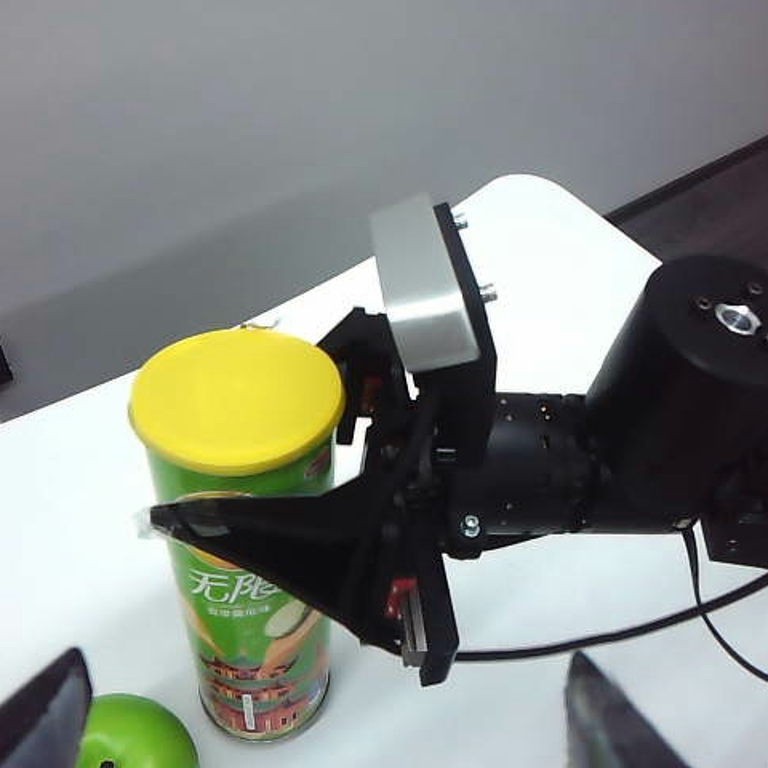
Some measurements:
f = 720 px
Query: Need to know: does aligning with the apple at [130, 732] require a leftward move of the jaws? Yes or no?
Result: Yes
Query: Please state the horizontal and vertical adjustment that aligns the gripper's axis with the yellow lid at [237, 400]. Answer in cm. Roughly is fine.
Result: Left 4 centimeters; down 4 centimeters
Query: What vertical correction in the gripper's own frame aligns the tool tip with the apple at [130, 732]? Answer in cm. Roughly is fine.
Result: Down 20 centimeters
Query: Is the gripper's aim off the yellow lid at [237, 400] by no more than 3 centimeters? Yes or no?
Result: No
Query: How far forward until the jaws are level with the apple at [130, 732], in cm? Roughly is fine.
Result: 13 centimeters
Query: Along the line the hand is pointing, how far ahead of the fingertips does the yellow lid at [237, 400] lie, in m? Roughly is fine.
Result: 0.14 meters
